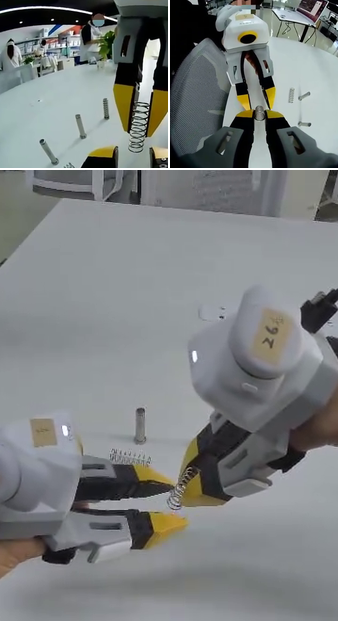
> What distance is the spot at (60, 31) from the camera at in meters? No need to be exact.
4.14
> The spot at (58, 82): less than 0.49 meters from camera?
nope
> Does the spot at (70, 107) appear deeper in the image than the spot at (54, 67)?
nope
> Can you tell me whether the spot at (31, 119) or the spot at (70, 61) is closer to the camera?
spot at (31, 119)
